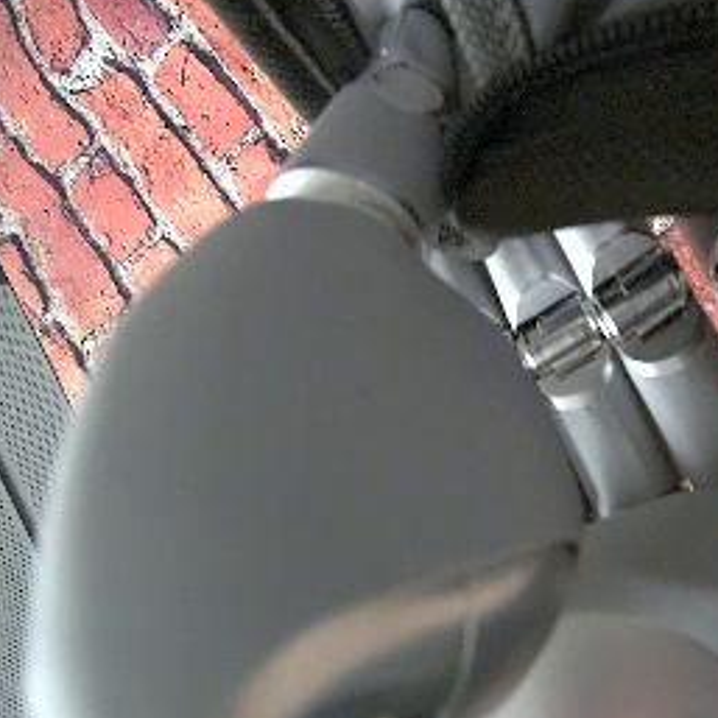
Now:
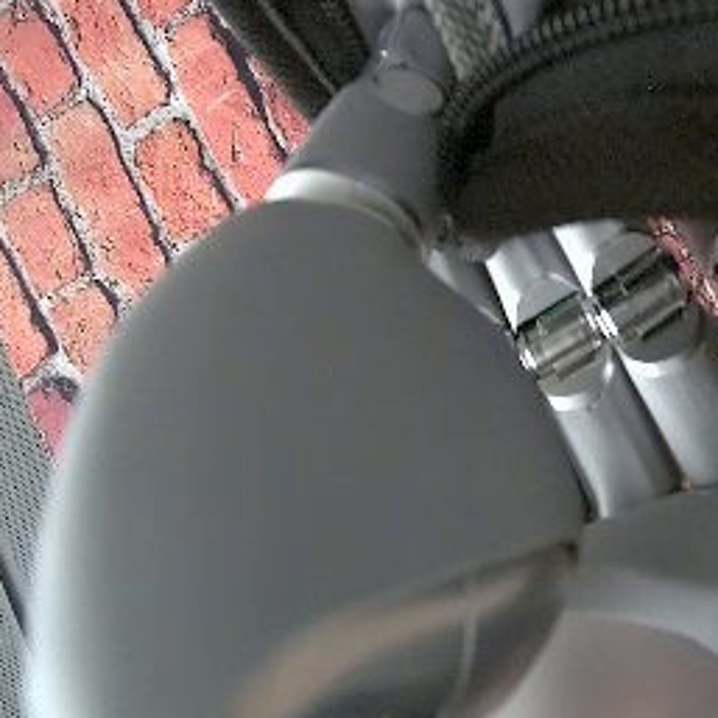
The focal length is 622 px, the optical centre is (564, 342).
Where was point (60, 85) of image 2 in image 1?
[136, 230]
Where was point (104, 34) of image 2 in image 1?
[173, 176]
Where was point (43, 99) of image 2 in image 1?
[122, 245]
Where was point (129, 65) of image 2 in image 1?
[198, 200]
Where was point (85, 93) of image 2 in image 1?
[160, 233]
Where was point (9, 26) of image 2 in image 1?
[87, 184]
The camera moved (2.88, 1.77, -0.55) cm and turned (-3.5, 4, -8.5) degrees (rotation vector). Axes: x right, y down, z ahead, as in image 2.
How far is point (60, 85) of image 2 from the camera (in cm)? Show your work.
In image 1: (136, 230)
Lens distortion: small, but non-square pixels can throw off triangulation
Estimated depth ≈ 54.5 cm
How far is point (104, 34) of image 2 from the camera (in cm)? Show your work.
In image 1: (173, 176)
Lens distortion: small, but non-square pixels can throw off triangulation
Estimated depth ≈ 53.5 cm
